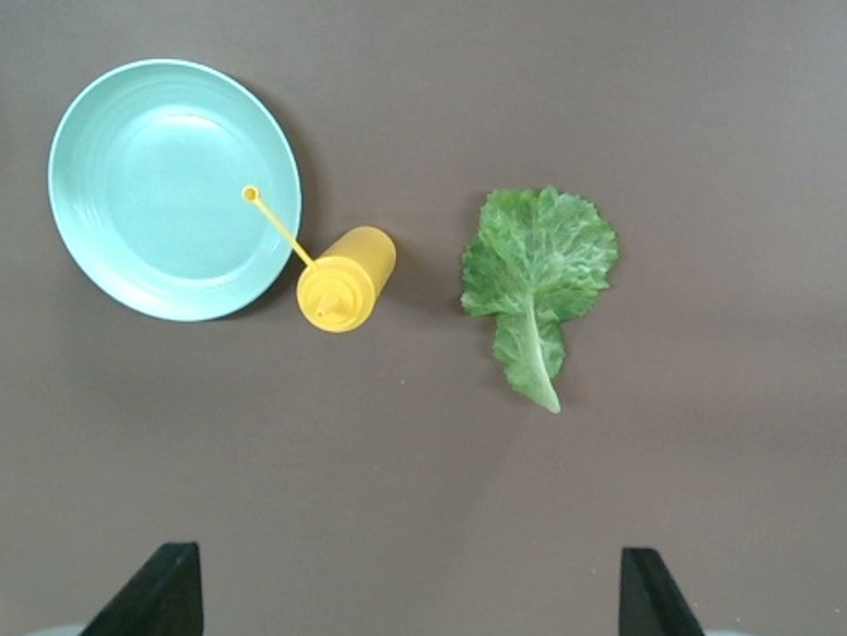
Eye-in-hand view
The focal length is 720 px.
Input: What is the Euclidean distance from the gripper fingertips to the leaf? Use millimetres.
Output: about 398 mm
